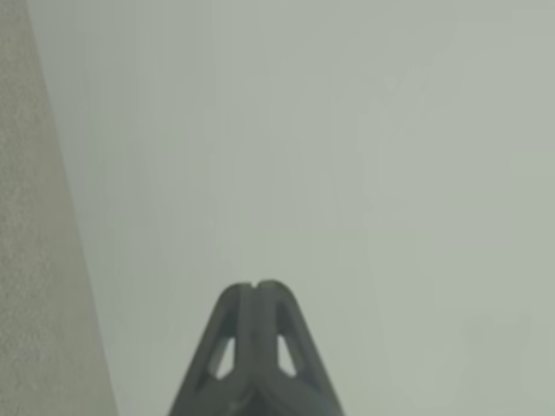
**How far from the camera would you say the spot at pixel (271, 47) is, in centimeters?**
59.5

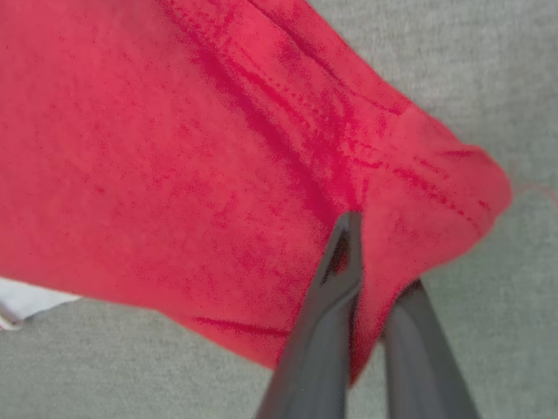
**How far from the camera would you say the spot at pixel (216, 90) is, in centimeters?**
13.3

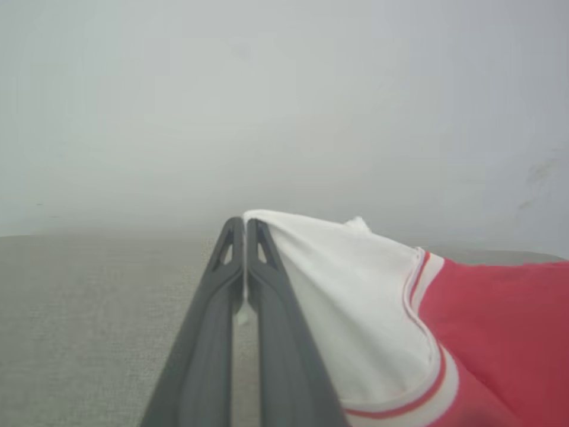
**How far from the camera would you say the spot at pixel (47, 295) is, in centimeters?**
28.6

